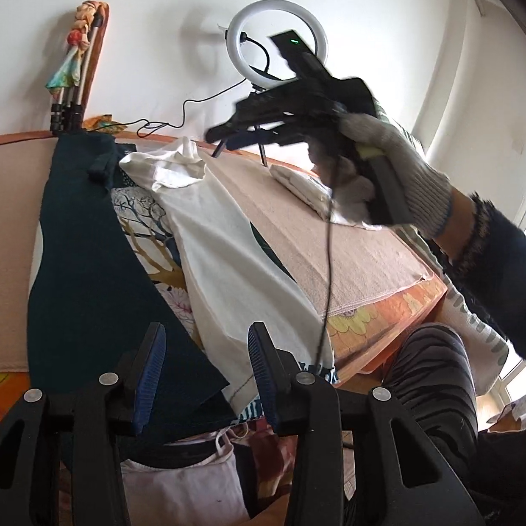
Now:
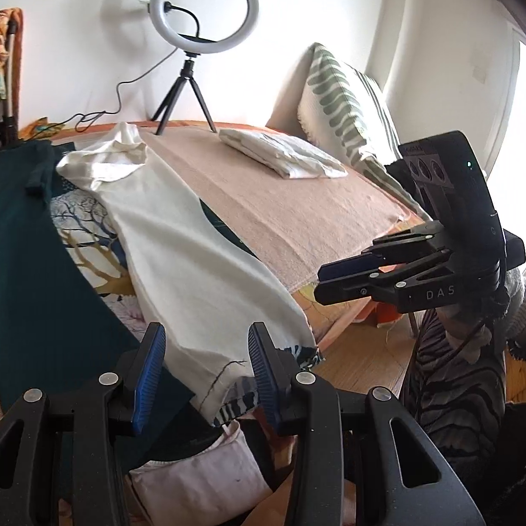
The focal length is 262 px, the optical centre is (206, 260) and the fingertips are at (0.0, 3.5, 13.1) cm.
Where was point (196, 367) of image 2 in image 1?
[239, 356]
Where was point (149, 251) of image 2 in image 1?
[202, 255]
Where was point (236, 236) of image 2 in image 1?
[279, 260]
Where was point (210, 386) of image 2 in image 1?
[250, 376]
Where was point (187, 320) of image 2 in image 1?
[229, 320]
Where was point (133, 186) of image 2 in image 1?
[190, 196]
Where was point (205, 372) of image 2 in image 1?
[247, 362]
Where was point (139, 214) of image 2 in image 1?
[195, 221]
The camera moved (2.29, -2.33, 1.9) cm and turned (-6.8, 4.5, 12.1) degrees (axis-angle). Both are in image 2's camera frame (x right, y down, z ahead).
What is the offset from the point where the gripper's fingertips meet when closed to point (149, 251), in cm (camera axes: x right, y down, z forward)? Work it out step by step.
Same point in image 1: (202, 255)
Lens distortion: small
Without the rotation = (202, 255) rotated by (6.8, -4.5, -12.1) degrees = (177, 227)
Shift in x = 177 - 149 = 28 px
Pixels from centre = 177 - 206 = -29 px
Depth = (focal length · move right - pixels from centre · move ahead) / shift = (262 · 2.29 - (-29) · 1.9) / 28 = (599.98 - (-55.1)) / 28 = 655.08 / 28 = 23.4 cm
Right of the camera = (x - centre x) · depth / focal length = (149 - 206) · 23.4 / 262 = -5.1 cm
Down from the camera = (y - centre y) · depth / focal length = (251 - 260) · 23.4 / 262 = -0.8 cm
Offset = (right, down, depth) - fingertips = (-5.1, -0.8, 23.4) - (0.0, 3.5, 13.1) = (-5.1, -4.3, 10.3) cm
Between the fingers? no
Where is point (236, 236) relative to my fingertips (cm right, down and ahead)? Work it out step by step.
Same point in image 1: (279, 260)
Lens distortion: small
Without the rotation = (279, 260) rotated by (6.8, -4.5, -12.1) degrees = (253, 216)
Shift in y = 216 - 236 = -20 px
Pixels from centre = 216 - 260 = -44 px
Depth = (focal length · move down - pixels from centre · move ahead) / shift = (262 · (-2.33) - (-44) · 1.9) / (-20) = (-610.46 - (-83.6)) / (-20) = -526.86 / (-20) = 26.3 cm
Right of the camera = (x - centre x) · depth / focal length = (236 - 206) · 26.3 / 262 = 3.0 cm
Down from the camera = (y - centre y) · depth / focal length = (236 - 260) · 26.3 / 262 = -2.4 cm
Offset = (right, down, depth) - fingertips = (3.0, -2.4, 26.3) - (0.0, 3.5, 13.1) = (3.0, -5.9, 13.2) cm
Between the fingers? no
